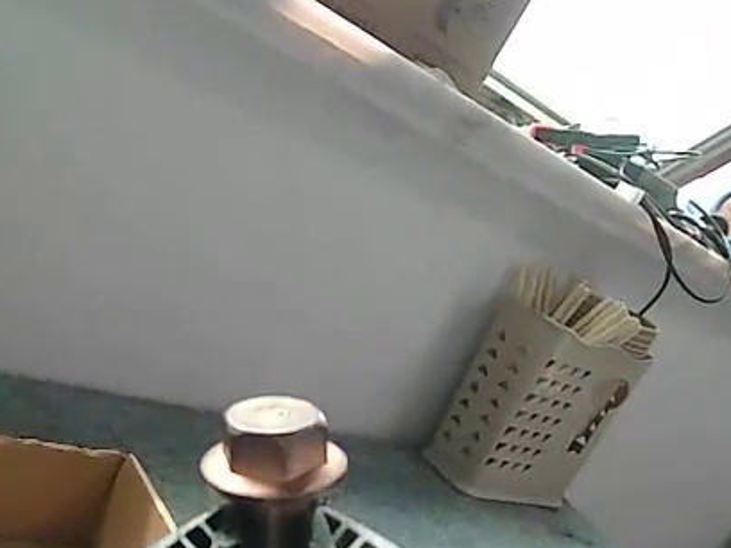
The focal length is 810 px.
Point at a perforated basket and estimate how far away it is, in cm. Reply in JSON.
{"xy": [541, 394], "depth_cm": 59.7}
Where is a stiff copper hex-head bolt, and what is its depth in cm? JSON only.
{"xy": [275, 462], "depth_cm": 11.8}
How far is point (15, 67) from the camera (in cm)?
40.1
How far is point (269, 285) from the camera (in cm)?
54.2
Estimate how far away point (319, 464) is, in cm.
12.3
